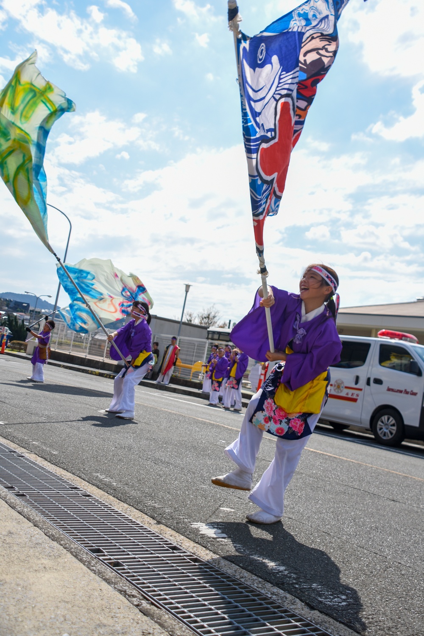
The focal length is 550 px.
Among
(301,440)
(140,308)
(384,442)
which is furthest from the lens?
(384,442)

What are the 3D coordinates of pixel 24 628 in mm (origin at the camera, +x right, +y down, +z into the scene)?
(-618, 1022, 1824)

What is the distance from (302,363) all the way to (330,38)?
2.47m

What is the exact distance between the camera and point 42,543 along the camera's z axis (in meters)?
2.61

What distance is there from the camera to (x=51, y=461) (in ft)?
15.0

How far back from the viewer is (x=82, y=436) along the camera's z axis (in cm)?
585

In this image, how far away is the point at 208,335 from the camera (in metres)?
33.4

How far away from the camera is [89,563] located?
2.48 metres

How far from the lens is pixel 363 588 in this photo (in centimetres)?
278

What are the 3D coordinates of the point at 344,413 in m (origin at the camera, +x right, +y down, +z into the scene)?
(2.94, 2.11, 12.23)

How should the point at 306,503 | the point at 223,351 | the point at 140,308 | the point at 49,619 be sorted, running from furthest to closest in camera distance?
the point at 223,351, the point at 140,308, the point at 306,503, the point at 49,619

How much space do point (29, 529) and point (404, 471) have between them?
571 centimetres

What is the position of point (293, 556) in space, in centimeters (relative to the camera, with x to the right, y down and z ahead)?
(45, 133, 308)

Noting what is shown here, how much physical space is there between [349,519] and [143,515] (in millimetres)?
1624

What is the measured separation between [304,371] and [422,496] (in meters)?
2.96

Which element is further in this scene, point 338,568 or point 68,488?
point 68,488

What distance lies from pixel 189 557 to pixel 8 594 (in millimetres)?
1017

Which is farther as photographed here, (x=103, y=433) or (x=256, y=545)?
(x=103, y=433)

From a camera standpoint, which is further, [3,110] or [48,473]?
[3,110]

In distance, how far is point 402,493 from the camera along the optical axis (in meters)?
5.54

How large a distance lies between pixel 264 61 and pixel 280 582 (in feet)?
10.0

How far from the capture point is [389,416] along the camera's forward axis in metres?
11.4

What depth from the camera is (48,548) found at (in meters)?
2.57
